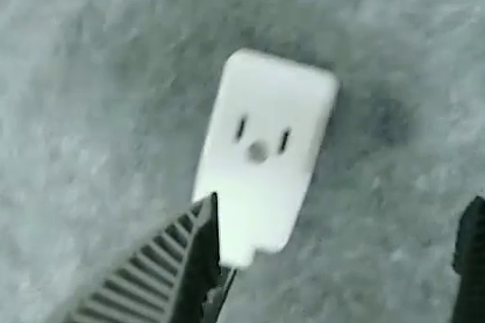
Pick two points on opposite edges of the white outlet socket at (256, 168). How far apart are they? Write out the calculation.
Actual size ~ 6.2 cm
Edges: (230, 267), (286, 59)
Size in the image = sqrt((286 - 230)**2 + (267 - 59)**2) = 215 px
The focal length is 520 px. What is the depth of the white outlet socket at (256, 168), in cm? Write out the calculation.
Depth = focal length * actual size / size in the image = 520 * 6.2 / 215 = 15.0 cm
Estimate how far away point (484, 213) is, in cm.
11.1
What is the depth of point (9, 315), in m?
0.19
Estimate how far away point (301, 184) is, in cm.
14.5
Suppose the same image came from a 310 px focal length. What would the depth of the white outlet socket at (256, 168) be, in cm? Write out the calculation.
Depth = focal length * actual size / size in the image = 310 * 6.2 / 215 = 8.9 cm
